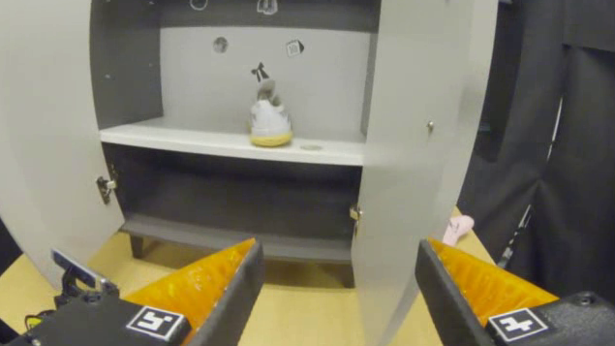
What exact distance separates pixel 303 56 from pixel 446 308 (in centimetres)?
65.9

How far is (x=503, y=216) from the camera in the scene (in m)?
1.115

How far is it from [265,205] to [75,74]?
480mm

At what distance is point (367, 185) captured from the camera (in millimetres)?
416

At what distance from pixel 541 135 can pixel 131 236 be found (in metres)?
1.334

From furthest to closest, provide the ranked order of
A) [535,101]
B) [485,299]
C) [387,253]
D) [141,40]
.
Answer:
[535,101] → [141,40] → [387,253] → [485,299]

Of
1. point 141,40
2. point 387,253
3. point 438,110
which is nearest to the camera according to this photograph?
point 438,110

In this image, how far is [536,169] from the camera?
3.220 ft

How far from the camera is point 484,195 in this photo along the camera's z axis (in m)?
1.068

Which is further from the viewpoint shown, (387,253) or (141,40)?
(141,40)

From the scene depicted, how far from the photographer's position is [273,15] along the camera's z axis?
1.984 feet

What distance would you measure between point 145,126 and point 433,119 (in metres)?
0.581

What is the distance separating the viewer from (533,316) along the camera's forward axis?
0.221 ft

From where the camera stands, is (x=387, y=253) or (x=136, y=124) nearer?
(x=387, y=253)

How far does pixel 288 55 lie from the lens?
653 mm

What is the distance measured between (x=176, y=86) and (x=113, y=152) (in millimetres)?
277

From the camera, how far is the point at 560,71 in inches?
30.56

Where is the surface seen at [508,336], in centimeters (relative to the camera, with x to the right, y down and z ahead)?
(5.5, 5.8, 6.3)

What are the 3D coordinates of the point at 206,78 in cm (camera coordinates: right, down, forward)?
(-25.0, -24.9, 69.0)

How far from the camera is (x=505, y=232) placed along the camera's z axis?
116.0 centimetres

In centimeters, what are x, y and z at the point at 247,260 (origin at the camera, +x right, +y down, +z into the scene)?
(-2.9, 4.8, 14.2)

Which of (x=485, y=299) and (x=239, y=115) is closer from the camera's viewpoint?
(x=485, y=299)

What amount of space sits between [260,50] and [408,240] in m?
0.593
